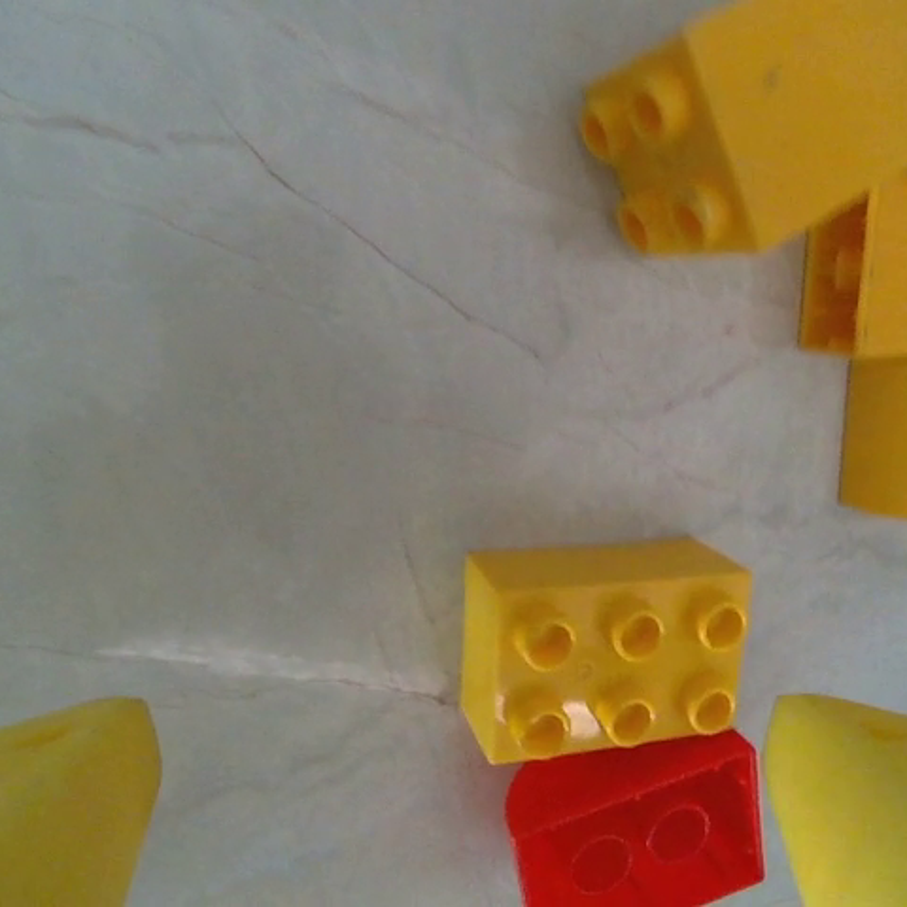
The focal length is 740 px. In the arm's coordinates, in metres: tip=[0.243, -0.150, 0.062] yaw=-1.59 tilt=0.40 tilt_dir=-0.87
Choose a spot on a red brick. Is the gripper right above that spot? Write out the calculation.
Red brick: at (635, 832)
Where the gripper would land: (383, 607)
Error right in the image: about 0.041 m
Error up in the image: about -0.040 m
Image right, in the arm's axes = (cos(yaw), sin(yaw)) = (cos(-1.59), sin(-1.59)) = (-0.019, -1.000)
Image up, in the arm's axes = (-sin(yaw), cos(yaw)) = (1.000, -0.019)
Move = error right * image right + error up * image up = 0.041 * (-0.019, -1.000) + (-0.040) * (1.000, -0.019) = (-0.041, -0.040) m
Target = tip + move = (0.243, -0.150) + (-0.041, -0.040) = (0.202, -0.190) m
Length of the move = sqrt((-0.041)^2 + (-0.040)^2) = 0.057 m
Lined up (within 0.02 m)? 0.057 >= 0.02, so no
